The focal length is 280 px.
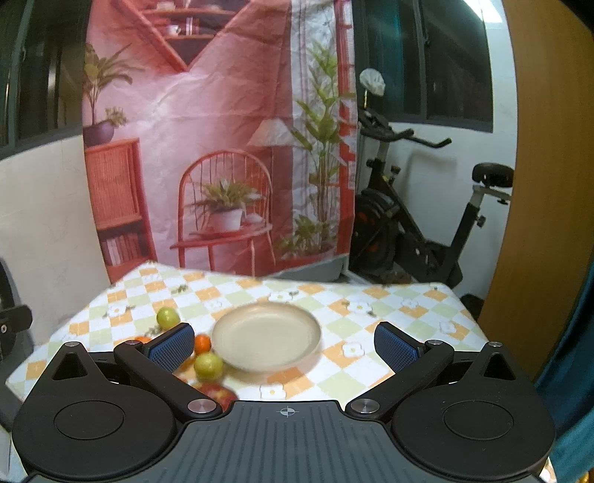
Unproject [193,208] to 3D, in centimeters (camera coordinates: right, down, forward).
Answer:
(-35.4, -19.8, 103.2)

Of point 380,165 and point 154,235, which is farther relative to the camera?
point 380,165

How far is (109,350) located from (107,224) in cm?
59.9

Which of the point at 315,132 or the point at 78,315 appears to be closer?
the point at 78,315

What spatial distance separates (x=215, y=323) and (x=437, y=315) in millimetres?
467

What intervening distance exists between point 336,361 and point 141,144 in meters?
0.920

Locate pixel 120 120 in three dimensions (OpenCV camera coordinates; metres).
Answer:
(-0.573, -0.487, 0.754)

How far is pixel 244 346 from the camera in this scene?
476mm

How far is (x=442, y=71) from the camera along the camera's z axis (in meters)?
1.170

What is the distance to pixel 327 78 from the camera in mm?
1111

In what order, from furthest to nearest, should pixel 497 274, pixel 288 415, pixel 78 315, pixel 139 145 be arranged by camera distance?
1. pixel 139 145
2. pixel 497 274
3. pixel 78 315
4. pixel 288 415

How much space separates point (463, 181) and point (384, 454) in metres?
1.552

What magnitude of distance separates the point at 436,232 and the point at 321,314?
1191 mm

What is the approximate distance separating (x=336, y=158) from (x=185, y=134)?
2.451ft

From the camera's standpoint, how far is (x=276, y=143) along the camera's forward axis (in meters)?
1.114

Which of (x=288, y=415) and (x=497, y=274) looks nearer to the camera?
(x=288, y=415)

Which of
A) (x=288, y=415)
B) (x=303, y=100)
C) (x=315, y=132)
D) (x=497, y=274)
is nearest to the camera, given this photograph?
(x=288, y=415)

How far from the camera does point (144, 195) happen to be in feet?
2.973

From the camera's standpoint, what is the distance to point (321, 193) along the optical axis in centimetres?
133.3

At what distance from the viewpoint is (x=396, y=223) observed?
54.45 inches

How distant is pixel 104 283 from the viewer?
1.166 metres

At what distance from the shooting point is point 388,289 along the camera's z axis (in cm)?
65.6

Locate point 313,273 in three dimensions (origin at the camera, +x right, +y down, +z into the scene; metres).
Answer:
(0.155, 0.073, 1.488)
